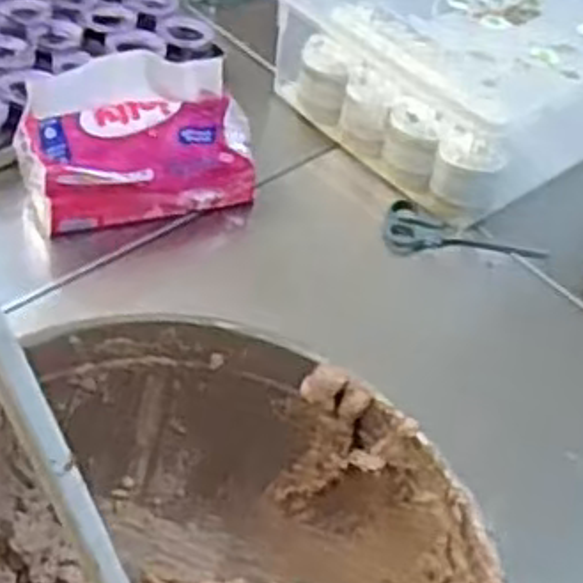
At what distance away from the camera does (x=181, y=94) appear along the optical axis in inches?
35.14

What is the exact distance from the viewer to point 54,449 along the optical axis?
0.412 meters

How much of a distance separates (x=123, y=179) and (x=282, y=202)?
0.193 meters

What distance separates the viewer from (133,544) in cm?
69.5

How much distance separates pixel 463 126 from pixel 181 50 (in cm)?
29.8

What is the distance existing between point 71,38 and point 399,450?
1.981 feet

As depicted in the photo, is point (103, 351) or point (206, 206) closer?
point (103, 351)

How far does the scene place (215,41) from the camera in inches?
41.91

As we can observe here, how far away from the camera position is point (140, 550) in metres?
0.696

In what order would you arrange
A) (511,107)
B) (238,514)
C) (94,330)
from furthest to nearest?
(511,107) > (238,514) > (94,330)

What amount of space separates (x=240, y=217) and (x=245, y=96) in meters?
0.177

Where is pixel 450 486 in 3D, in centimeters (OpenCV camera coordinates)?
(8.3, 10.1, 56.8)

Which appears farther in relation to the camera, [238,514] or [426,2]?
[426,2]

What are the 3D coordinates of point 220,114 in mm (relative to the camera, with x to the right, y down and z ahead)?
(-62, -156, 925)

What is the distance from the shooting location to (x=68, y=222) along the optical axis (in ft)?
2.913

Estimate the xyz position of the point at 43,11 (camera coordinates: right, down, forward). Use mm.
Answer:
(-250, -281, 1044)

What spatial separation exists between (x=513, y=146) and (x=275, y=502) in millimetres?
410

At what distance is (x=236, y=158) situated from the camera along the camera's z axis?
36.32 inches

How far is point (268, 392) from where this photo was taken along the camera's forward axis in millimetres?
647

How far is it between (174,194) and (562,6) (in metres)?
0.424

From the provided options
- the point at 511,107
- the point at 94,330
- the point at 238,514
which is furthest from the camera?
the point at 511,107

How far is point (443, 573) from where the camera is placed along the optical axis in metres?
0.583

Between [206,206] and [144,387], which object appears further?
[206,206]
